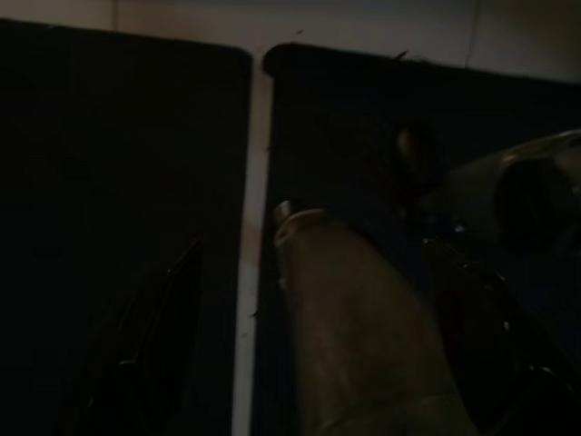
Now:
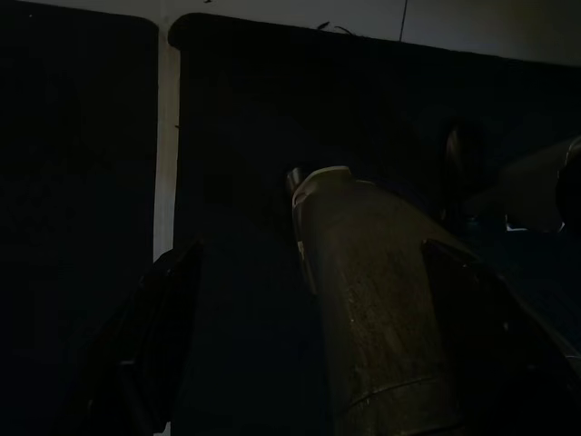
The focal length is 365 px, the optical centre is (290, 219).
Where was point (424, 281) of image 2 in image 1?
on the gripper
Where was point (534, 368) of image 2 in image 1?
on the gripper
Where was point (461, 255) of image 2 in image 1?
on the gripper
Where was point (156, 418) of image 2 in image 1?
on the gripper
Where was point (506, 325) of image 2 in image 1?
on the gripper
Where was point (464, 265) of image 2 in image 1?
on the gripper
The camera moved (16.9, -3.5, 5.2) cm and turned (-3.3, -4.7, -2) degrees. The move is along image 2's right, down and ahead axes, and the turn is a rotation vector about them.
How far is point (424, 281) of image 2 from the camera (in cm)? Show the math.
Match in image 1: it moves with the camera, so can't triangulate
Depth by eye ~ 10.5 cm
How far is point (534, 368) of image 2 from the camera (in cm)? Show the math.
Match in image 1: it moves with the camera, so can't triangulate
Depth by eye ~ 6.3 cm
